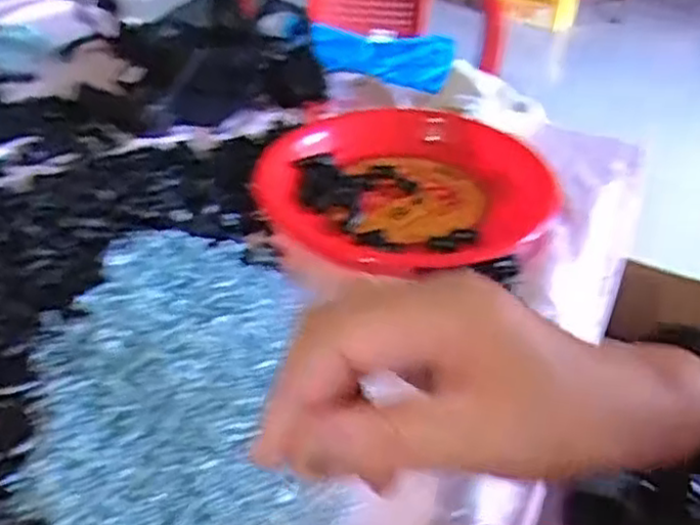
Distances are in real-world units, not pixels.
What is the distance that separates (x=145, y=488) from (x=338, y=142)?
41.6 cm

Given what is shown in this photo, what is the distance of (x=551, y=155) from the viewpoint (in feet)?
2.794

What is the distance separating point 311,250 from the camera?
59.9cm

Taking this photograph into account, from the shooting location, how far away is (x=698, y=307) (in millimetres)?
1151

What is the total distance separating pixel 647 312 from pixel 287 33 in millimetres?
666

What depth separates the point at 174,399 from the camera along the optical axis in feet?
1.443

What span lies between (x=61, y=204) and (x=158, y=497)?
26.1 cm

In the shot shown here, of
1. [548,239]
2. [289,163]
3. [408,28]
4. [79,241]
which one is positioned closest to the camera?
[79,241]

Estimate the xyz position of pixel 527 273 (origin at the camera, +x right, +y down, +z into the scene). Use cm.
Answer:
(14.3, 0.9, 59.1)

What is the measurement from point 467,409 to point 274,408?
2.37 inches

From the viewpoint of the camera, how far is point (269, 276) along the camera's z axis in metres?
0.571

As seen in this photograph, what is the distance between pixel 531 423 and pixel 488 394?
0.017 m

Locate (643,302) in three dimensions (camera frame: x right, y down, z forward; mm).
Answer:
(449, 61, 1112)

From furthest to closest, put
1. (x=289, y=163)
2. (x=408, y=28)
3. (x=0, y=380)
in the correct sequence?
(x=408, y=28), (x=289, y=163), (x=0, y=380)

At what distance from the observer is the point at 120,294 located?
1.683 ft

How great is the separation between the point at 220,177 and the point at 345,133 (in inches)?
5.23

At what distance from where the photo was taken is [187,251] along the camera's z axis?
1.836ft

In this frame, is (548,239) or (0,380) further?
(548,239)

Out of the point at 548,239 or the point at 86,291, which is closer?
the point at 86,291

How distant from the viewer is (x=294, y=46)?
0.854 m

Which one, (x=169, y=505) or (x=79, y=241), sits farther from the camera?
(x=79, y=241)

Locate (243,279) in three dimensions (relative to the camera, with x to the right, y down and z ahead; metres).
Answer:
(-0.078, 0.013, 0.553)

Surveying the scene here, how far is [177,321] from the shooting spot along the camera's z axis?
1.639ft
